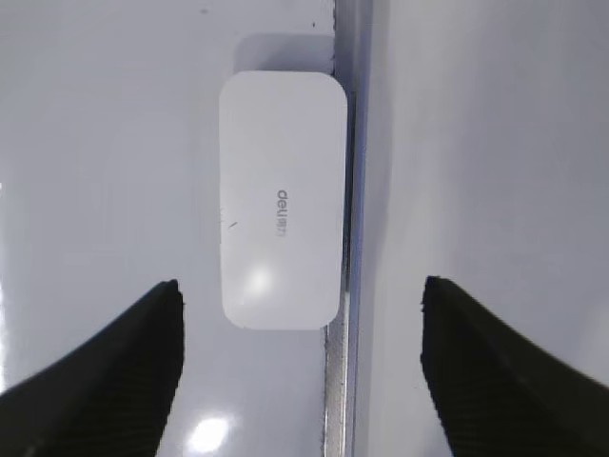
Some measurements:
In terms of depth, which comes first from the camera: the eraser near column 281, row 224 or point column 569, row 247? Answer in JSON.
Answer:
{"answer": "eraser near column 281, row 224"}
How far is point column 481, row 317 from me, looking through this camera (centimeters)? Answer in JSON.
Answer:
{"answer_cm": 10}
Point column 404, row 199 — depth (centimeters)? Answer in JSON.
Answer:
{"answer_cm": 28}
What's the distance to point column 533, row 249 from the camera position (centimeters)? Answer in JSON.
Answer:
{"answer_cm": 28}
